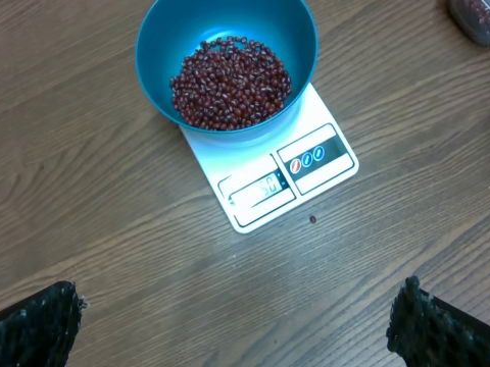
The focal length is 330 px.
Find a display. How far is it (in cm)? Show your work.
Position in the image: (265, 188)
Opposite edges: (234, 204), (278, 180)
Size in the image = sqrt((278 - 234)^2 + (204 - 180)^2) = 50 px
Real size ≈ 5.4 cm
Distance = focal length * real size / size in the image = 330 * 5.4 / 50 = 35.6 cm
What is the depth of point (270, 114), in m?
0.334
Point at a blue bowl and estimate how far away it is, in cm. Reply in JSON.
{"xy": [184, 21], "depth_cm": 35.0}
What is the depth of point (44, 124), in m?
0.414
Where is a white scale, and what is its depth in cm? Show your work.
Position in the image: (273, 164)
Opposite edges: (210, 183), (333, 118)
Size in the image = sqrt((333 - 210)^2 + (183 - 118)^2) = 139 px
Real size ≈ 15.2 cm
Distance = focal length * real size / size in the image = 330 * 15.2 / 139 = 36.1 cm
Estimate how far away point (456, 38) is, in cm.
39.5
